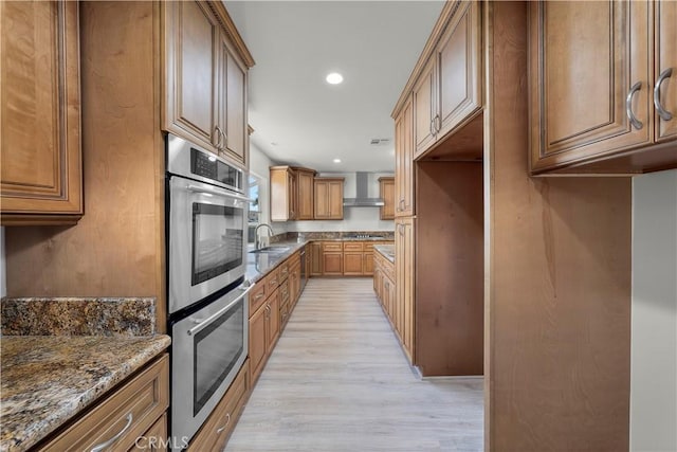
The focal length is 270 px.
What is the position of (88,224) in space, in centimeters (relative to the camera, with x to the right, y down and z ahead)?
(-98, 0, 107)

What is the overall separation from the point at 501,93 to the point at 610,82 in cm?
39

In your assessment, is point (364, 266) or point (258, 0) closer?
point (258, 0)

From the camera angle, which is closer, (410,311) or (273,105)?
(410,311)

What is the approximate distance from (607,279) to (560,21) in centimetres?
103

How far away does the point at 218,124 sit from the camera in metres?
1.52

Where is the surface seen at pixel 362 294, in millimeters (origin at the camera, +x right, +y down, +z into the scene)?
(426, 1230, 4914)

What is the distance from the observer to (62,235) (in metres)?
1.06

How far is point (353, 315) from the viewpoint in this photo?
3.83 meters

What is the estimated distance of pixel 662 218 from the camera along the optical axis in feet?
3.53

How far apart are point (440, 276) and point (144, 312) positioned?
200 centimetres

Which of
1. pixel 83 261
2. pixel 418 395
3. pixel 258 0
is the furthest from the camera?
pixel 418 395

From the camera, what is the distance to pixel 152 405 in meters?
0.99

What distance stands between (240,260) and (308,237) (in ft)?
16.6

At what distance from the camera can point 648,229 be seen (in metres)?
1.11

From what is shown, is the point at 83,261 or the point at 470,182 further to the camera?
the point at 470,182

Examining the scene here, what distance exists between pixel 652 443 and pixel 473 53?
179 cm

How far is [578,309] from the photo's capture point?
116cm

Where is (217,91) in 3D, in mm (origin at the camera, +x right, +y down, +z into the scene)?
(-665, -738, 1508)

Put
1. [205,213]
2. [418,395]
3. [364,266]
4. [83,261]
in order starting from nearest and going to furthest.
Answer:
[83,261] → [205,213] → [418,395] → [364,266]

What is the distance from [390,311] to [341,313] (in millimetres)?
868

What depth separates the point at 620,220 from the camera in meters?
1.15

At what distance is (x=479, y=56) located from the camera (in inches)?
47.8
